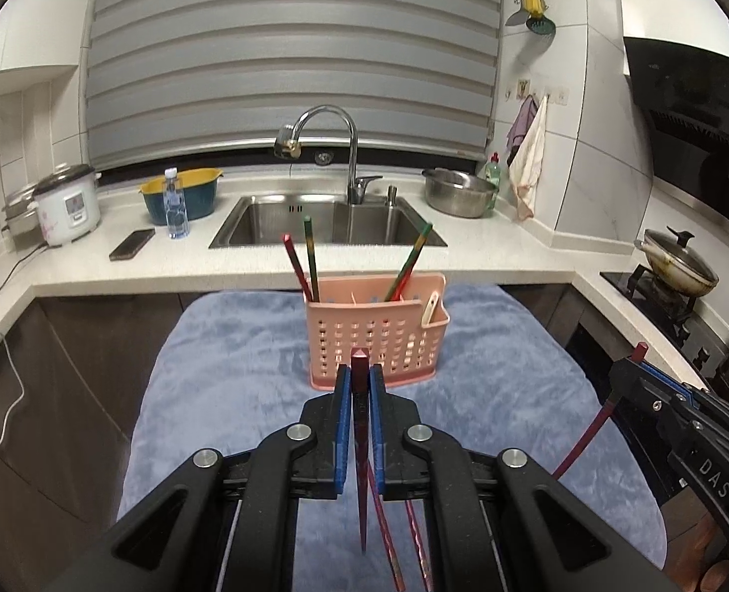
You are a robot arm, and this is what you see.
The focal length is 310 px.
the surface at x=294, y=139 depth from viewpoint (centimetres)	72.7
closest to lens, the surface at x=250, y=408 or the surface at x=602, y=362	surface at x=250, y=408
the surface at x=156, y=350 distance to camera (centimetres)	63.6
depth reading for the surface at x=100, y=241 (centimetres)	64.4
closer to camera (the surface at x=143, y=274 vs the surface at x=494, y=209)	surface at x=143, y=274
